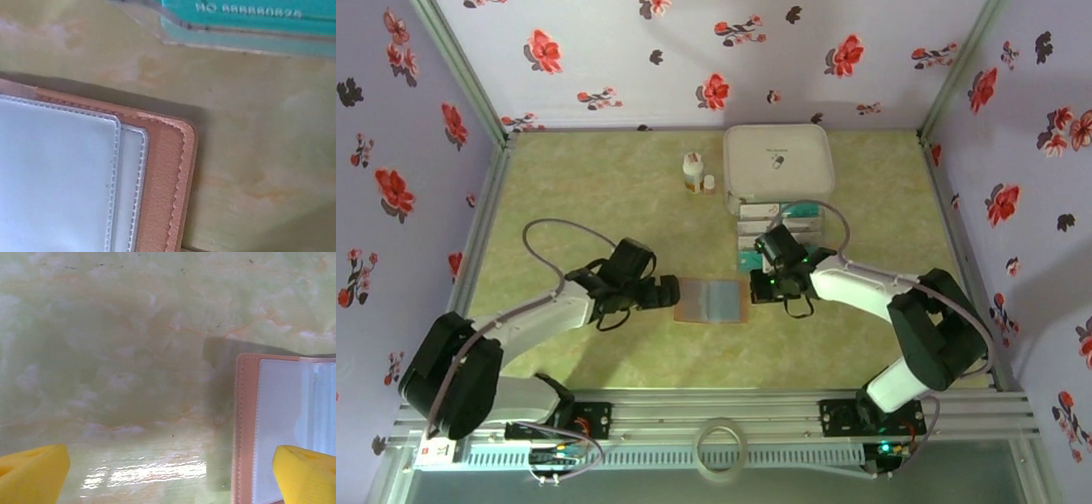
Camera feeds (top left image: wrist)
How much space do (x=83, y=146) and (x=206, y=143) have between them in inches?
1.52

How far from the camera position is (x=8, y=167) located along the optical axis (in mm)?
137

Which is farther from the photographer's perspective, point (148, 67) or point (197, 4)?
point (148, 67)

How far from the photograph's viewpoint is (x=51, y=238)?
132 mm

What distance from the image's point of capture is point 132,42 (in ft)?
0.404

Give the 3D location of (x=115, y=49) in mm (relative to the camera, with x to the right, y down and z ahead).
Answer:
(-16, -25, 126)

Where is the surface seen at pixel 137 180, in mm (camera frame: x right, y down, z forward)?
(-9, 17, 117)

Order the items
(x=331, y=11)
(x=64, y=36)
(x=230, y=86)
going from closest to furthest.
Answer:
(x=331, y=11) < (x=230, y=86) < (x=64, y=36)

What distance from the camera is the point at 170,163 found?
113 millimetres

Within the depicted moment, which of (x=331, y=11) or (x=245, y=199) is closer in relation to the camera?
(x=331, y=11)

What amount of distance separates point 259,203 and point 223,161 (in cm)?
1.6

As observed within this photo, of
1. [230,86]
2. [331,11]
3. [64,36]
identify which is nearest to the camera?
[331,11]

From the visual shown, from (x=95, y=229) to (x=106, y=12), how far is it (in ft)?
0.228

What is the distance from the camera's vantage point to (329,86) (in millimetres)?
98

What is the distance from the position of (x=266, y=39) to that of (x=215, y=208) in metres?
0.053

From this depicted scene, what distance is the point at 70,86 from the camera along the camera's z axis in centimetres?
13.5

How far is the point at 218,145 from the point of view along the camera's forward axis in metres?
0.113

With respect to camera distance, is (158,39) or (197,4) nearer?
(197,4)

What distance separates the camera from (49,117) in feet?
0.421

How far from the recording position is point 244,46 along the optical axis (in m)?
0.107

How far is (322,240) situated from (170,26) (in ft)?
0.255

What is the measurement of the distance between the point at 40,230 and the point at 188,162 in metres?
0.059

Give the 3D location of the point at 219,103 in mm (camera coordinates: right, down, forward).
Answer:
(15, -7, 112)
